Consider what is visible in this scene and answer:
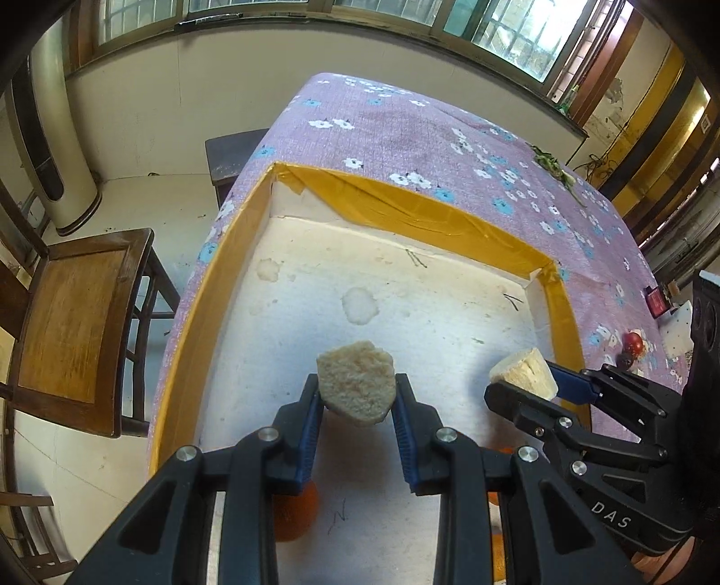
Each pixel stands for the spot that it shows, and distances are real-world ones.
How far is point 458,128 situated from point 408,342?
1.247ft

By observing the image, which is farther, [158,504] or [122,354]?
[122,354]

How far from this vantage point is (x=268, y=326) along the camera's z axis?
0.140 m

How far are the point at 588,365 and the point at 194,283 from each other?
0.334 m

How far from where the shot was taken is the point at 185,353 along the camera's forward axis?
0.288 feet

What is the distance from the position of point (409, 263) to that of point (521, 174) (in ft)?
1.123

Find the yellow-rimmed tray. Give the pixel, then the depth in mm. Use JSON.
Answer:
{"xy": [432, 221], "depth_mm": 176}

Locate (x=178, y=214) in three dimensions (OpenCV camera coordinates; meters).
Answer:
(-0.855, -0.461, 1.082)

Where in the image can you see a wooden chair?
(77,324)

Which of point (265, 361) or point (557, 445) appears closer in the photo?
point (557, 445)

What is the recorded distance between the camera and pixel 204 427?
107mm

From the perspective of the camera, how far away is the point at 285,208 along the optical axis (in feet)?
0.554

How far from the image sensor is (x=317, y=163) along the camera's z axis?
0.226 m

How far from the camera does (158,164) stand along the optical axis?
42.87 inches

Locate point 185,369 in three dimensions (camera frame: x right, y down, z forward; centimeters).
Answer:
(-6.4, 2.2, 8.9)

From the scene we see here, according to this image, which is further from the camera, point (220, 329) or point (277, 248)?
point (277, 248)

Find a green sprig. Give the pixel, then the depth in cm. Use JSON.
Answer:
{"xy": [551, 164], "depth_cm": 40.6}

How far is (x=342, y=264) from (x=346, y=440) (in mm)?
103

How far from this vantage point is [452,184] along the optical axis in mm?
266

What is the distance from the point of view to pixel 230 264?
121 mm
